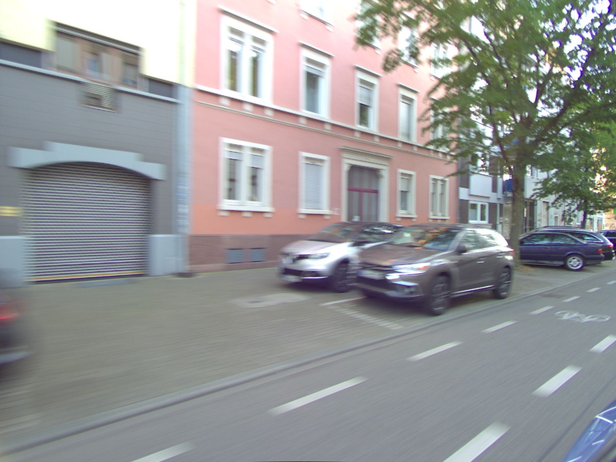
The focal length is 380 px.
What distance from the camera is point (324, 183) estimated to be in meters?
14.1

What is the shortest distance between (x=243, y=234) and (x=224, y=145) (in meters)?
2.61

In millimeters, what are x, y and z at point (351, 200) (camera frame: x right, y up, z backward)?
(1738, 1202, -15331)

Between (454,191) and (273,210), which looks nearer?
(273,210)

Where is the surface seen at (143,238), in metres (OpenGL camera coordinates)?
(-4.43, -0.18, -10.20)

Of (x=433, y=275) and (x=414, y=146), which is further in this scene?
(x=414, y=146)

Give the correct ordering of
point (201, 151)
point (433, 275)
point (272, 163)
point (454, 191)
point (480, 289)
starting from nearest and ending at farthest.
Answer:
1. point (433, 275)
2. point (480, 289)
3. point (201, 151)
4. point (272, 163)
5. point (454, 191)

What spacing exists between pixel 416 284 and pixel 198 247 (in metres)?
6.48

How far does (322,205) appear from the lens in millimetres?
14144

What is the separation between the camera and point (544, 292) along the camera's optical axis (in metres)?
9.50

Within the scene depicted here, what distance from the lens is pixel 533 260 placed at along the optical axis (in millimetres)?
14936

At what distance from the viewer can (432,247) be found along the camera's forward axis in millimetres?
7157

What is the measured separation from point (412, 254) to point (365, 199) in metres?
10.8

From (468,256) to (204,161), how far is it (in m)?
7.36

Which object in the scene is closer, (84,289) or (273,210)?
(84,289)

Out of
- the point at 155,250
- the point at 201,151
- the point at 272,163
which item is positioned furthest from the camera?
the point at 272,163

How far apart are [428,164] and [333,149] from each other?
6471 mm

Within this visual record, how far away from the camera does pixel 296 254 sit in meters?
8.49

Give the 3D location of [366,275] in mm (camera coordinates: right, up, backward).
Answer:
(1094, -813, -7218)

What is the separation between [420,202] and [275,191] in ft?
27.8

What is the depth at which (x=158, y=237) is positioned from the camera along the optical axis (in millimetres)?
9986

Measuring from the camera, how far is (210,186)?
10981 mm

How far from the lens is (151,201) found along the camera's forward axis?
10243mm
